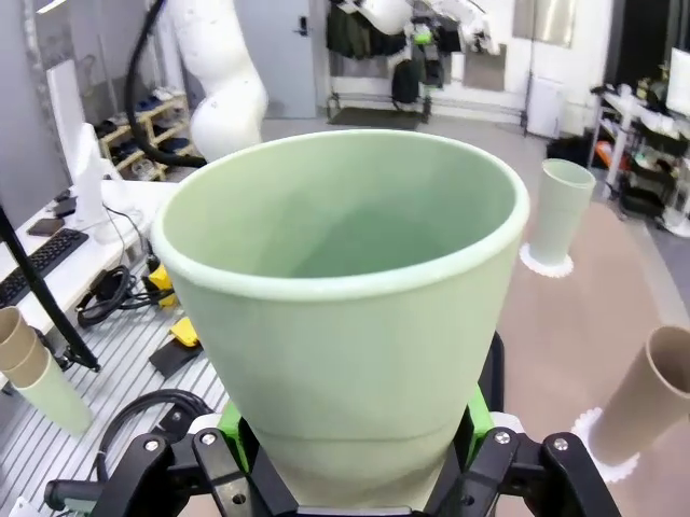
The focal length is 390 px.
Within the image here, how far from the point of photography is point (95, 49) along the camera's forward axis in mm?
2355

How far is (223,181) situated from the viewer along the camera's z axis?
0.101 m

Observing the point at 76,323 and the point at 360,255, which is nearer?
the point at 360,255

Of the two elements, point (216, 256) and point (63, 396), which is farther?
point (63, 396)

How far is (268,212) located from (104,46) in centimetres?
354.8

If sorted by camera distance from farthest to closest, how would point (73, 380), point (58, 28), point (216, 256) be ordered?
point (58, 28)
point (73, 380)
point (216, 256)

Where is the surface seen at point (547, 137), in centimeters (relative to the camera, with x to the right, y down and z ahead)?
(201.2, -132.7, 342.5)

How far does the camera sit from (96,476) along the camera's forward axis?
468mm

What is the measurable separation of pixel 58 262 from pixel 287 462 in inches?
39.29

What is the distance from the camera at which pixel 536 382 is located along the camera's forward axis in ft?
1.389

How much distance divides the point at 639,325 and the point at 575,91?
3728 mm

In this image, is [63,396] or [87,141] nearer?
[63,396]

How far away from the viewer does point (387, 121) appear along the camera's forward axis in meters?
3.680

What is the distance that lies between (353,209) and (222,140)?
0.534 metres

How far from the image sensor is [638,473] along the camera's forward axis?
0.305 meters

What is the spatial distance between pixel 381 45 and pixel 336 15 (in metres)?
0.510

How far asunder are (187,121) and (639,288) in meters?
3.447

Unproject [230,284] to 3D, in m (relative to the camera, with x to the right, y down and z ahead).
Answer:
(-0.017, 0.002, 0.057)

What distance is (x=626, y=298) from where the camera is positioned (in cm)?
51.5

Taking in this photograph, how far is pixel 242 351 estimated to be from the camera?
6.7cm

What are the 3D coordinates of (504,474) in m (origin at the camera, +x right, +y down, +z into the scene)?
(0.039, 0.051, 0.083)

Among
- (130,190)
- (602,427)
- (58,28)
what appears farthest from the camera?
(58,28)

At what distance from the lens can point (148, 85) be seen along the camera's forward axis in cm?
302.1
